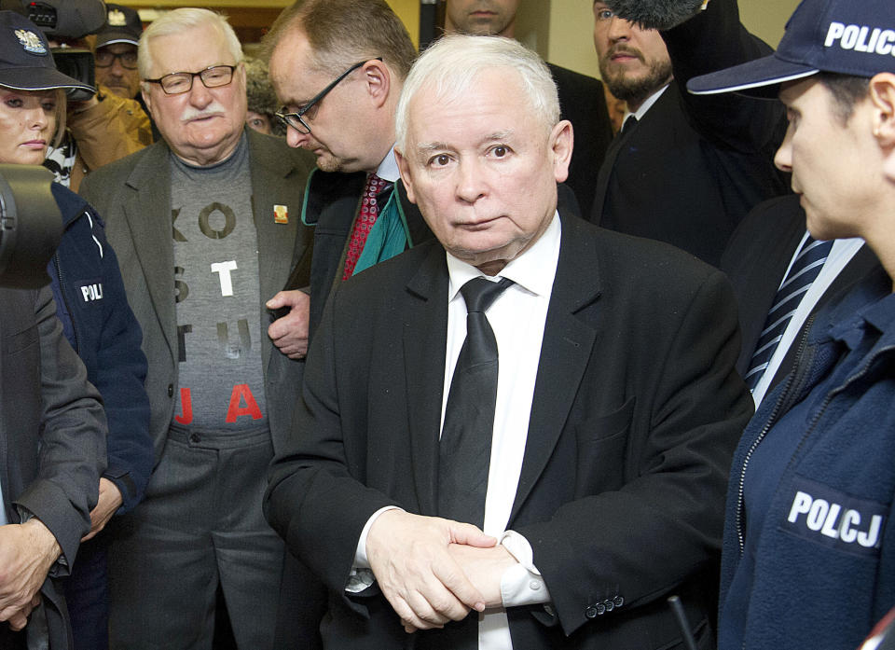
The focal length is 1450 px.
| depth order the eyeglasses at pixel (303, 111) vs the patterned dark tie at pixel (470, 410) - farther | the eyeglasses |
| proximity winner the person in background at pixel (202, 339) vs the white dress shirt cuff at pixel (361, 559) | the white dress shirt cuff |
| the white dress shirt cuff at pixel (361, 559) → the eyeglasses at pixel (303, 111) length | 0.7 m |
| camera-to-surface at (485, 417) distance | 1.5 m |
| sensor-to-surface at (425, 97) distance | 1.6 m |
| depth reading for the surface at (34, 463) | 1.8 m |
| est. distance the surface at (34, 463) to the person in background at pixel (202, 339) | 0.4 m |
